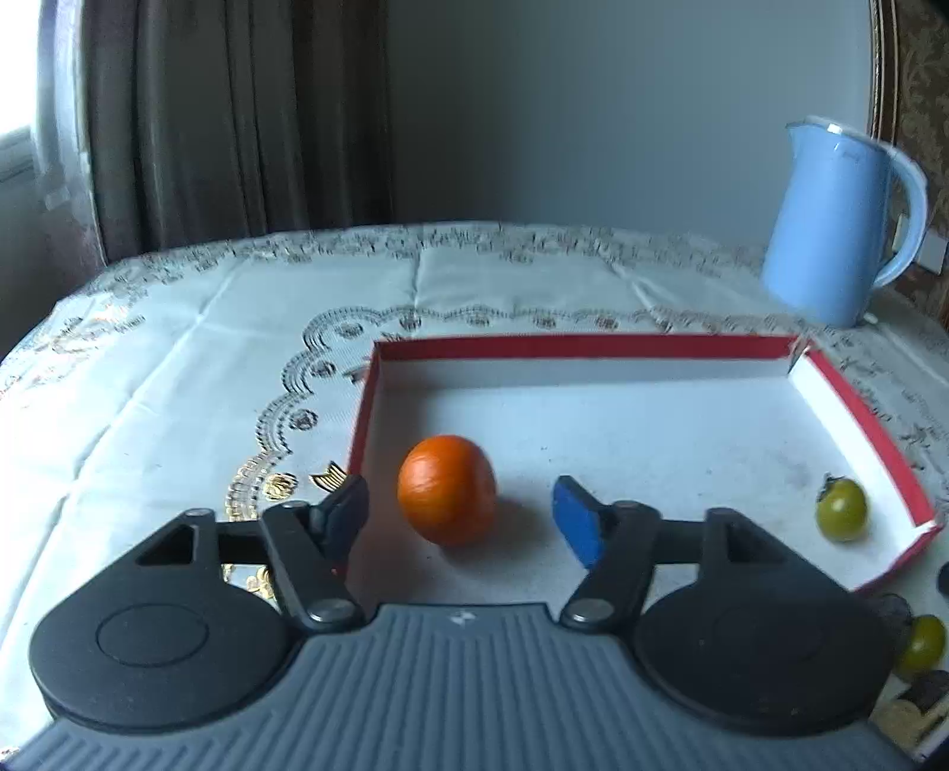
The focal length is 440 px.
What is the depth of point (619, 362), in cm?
26.9
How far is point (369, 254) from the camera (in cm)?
45.8
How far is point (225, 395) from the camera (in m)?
0.26
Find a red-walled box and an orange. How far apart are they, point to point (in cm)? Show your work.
Red-walled box: at (594, 347), depth ≈ 26.5 cm
Orange: at (448, 490), depth ≈ 15.9 cm
Offset in the image plane ≈ 10.4 cm
Depth offset = 26.5 - 15.9 = 10.6 cm
Straight-line distance = √(offset in the image plane² + depth offset²) = √(10.4² + 10.6²) = 14.8 cm
